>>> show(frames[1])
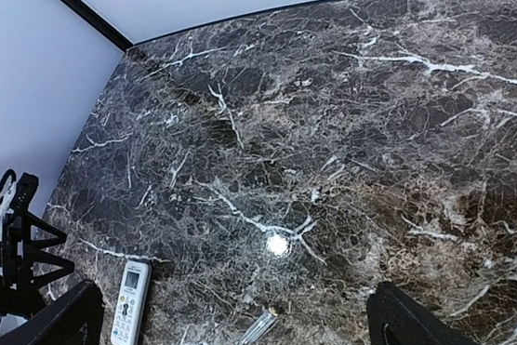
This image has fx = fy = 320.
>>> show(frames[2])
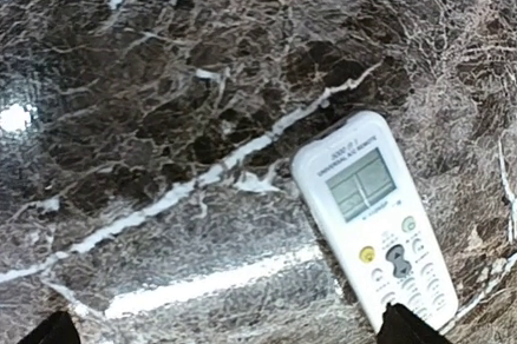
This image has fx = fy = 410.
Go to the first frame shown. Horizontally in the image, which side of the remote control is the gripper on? Right.
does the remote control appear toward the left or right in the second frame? Right.
